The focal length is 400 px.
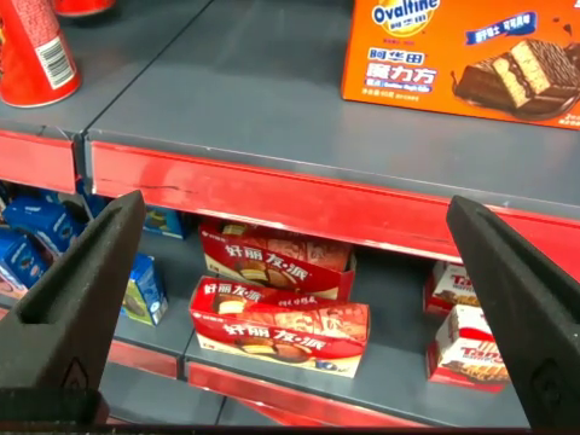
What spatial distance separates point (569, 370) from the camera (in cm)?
7.4

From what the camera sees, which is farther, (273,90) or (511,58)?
(273,90)

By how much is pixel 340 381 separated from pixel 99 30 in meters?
0.55

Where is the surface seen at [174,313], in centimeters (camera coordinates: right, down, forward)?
(-18.9, 15.7, 63.6)

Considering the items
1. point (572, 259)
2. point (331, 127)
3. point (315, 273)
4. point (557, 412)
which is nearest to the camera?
point (557, 412)

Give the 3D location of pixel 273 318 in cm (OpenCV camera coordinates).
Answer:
(-2.3, 13.5, 52.8)

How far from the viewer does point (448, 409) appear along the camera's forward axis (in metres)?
0.56

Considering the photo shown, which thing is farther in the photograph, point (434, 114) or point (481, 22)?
point (434, 114)

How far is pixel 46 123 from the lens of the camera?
0.30 metres

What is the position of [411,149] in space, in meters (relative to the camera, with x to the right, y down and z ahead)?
(0.085, -0.048, 0.282)

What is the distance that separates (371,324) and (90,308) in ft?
1.96

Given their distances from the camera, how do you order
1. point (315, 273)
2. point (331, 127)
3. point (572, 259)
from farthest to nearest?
point (315, 273) → point (331, 127) → point (572, 259)

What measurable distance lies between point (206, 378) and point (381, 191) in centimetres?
48.1

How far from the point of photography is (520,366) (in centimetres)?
8.9

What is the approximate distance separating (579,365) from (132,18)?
0.51m

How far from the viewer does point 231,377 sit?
0.59 m

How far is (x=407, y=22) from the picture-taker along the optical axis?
10.70 inches

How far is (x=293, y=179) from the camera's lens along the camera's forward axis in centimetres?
26.8

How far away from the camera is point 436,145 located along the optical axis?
0.29m

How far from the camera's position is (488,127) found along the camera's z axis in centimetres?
30.1

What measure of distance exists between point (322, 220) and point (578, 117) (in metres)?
0.20

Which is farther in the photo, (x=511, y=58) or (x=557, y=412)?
(x=511, y=58)

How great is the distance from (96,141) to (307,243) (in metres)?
0.36
